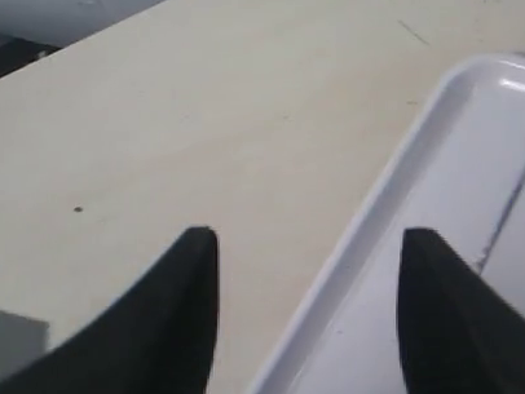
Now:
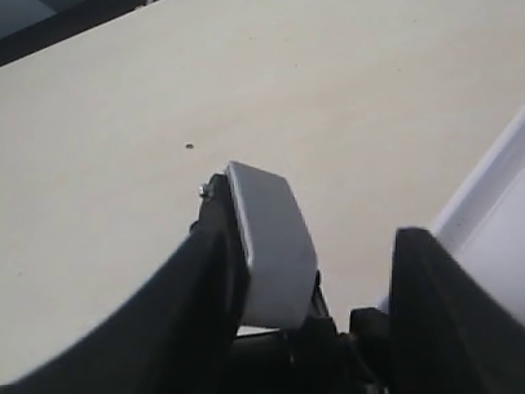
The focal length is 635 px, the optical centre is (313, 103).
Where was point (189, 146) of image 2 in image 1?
[78, 209]
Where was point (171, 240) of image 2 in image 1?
[61, 313]
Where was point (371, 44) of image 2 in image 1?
[256, 93]
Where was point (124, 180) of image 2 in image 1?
[10, 252]
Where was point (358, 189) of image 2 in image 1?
[250, 240]
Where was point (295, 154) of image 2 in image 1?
[186, 209]
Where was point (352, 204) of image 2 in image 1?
[244, 256]
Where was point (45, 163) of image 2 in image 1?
out of view
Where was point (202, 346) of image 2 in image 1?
on the gripper
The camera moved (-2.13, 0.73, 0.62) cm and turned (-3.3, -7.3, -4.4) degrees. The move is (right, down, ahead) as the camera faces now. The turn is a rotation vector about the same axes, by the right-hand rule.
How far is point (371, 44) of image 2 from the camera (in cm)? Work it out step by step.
Match in image 1: (256, 93)
Lens distortion: small
Without the rotation = (256, 93) rotated by (3.3, 7.3, 4.4) degrees = (339, 55)
Shift in x = 339 - 371 = -32 px
Pixels from centre = 339 - 313 = 26 px
Depth = (focal length * move right - pixels from centre * move ahead) / shift = (635 * (-2.13) - 26 * 0.62) / (-32) = (-1352.55 - 16.12) / (-32) = -1368.67 / (-32) = 42.8 cm
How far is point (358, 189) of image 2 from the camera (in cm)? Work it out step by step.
Match in image 1: (250, 240)
Lens distortion: small
Without the rotation = (250, 240) rotated by (3.3, 7.3, 4.4) degrees = (323, 199)
Shift in x = 323 - 358 = -35 px
Pixels from centre = 323 - 313 = 10 px
Depth = (focal length * move right - pixels from centre * move ahead) / shift = (635 * (-2.13) - 10 * 0.62) / (-35) = (-1352.55 - 6.2) / (-35) = -1358.75 / (-35) = 38.8 cm
